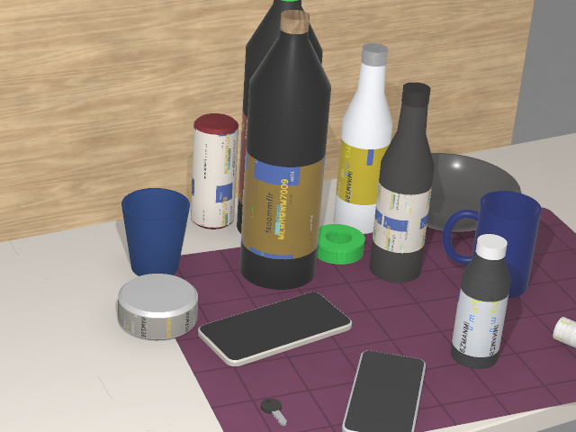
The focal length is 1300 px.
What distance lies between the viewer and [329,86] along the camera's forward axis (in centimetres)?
138.6

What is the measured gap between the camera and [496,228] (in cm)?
144.2

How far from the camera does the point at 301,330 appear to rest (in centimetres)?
138.2

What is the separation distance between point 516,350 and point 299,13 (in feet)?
1.396

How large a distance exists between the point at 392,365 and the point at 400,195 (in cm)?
20.6

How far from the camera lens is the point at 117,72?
5.793 feet

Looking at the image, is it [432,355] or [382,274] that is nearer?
[432,355]

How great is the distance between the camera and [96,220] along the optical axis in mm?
1860

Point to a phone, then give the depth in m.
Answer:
[274, 328], 1.382 m

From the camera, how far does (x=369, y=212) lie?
1.578m

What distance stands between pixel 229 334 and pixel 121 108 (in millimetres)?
534

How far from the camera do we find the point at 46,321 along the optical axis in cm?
138.2

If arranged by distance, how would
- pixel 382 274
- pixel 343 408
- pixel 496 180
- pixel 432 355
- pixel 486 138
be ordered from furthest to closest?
pixel 486 138 > pixel 496 180 > pixel 382 274 > pixel 432 355 > pixel 343 408

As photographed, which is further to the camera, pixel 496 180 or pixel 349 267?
pixel 496 180

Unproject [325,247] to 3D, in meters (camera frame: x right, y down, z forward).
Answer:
(0.044, 0.036, 1.519)

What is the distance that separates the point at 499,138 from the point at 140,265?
35.19 inches

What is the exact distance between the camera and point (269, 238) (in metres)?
1.436

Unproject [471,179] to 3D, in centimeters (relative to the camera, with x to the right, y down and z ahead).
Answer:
(23.8, -4.7, 168.8)
